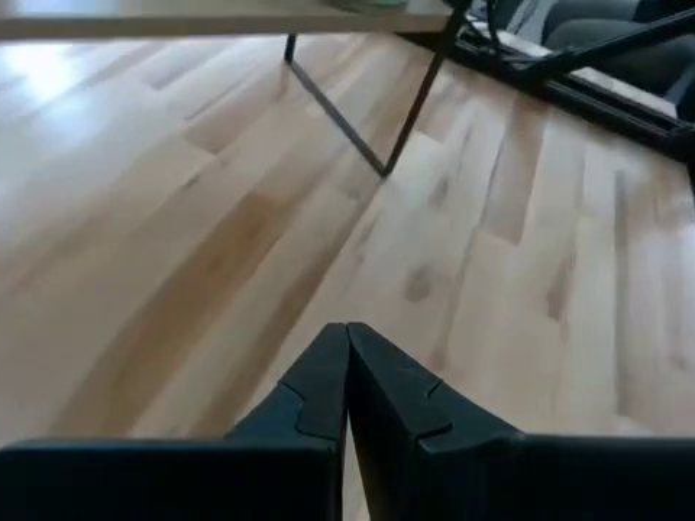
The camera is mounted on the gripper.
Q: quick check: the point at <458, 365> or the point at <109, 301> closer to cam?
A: The point at <109, 301>, it seems.
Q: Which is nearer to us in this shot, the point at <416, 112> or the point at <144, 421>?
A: The point at <144, 421>, I think.
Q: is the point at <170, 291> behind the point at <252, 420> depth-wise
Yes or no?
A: Yes.
